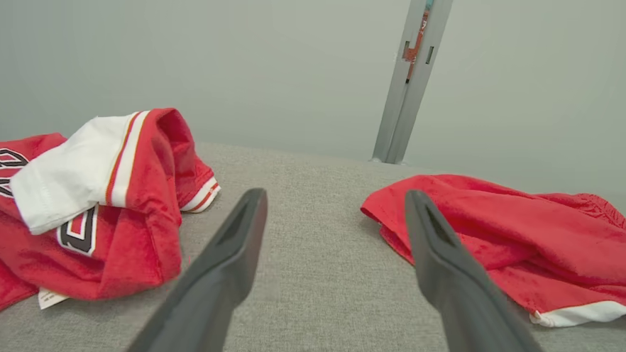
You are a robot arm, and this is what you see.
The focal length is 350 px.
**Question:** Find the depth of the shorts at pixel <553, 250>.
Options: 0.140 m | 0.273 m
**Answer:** 0.273 m

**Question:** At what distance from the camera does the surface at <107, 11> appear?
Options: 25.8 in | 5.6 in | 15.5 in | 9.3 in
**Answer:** 25.8 in

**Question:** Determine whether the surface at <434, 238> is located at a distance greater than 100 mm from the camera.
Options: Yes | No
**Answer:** No

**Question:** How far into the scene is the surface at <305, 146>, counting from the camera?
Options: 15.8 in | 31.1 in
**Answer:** 31.1 in

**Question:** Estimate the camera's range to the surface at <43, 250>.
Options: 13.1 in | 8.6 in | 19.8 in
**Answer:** 8.6 in

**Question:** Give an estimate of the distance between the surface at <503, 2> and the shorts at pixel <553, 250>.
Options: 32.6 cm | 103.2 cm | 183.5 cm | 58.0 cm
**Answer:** 58.0 cm

